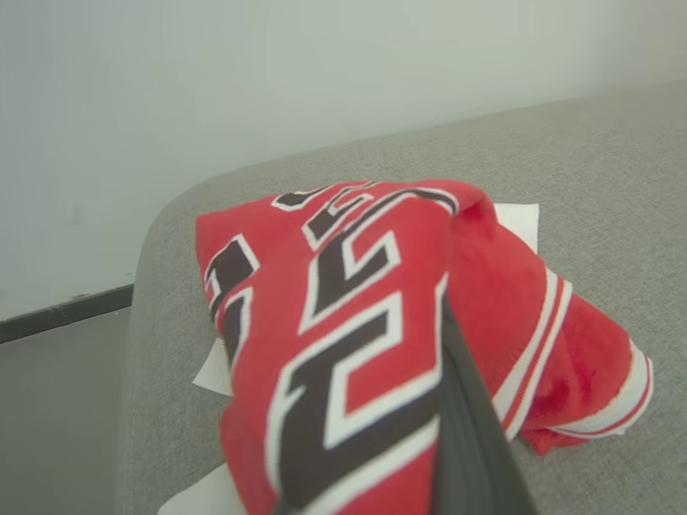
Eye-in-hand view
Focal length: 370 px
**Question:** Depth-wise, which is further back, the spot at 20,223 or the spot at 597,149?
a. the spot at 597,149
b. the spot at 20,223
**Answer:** b

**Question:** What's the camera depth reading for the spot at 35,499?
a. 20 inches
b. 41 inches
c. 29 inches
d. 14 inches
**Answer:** a

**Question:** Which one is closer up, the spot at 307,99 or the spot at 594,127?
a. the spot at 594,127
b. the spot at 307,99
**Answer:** a

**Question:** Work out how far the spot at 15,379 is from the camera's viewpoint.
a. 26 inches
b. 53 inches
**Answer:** a

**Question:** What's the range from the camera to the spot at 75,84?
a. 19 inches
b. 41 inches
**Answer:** a

